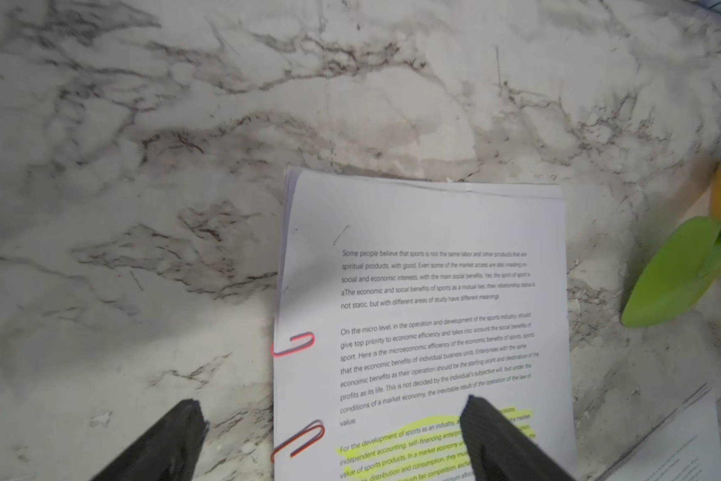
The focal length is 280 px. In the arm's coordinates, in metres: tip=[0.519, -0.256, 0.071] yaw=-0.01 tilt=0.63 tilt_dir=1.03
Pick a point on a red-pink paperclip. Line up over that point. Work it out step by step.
Red-pink paperclip: at (307, 344)
Spot straight below the gripper: (293, 367)
Error right in the picture: about 0.007 m
Error up in the picture: about 0.010 m
Picture right, in the arm's axes = (cos(yaw), sin(yaw)) = (cos(-0.01), sin(-0.01)) = (1.000, -0.010)
Picture up, in the arm's axes = (-sin(yaw), cos(yaw)) = (0.010, 1.000)
Move = error right * picture right + error up * picture up = 0.007 * (1.000, -0.010) + 0.010 * (0.010, 1.000) = (0.007, 0.010) m
Target = tip + move = (0.519, -0.256) + (0.007, 0.010) = (0.526, -0.246) m
Distance to move = sqrt(0.007^2 + 0.010^2) = 0.012 m
Already lined up (within 0.02 m)? 0.012 < 0.02, so yes
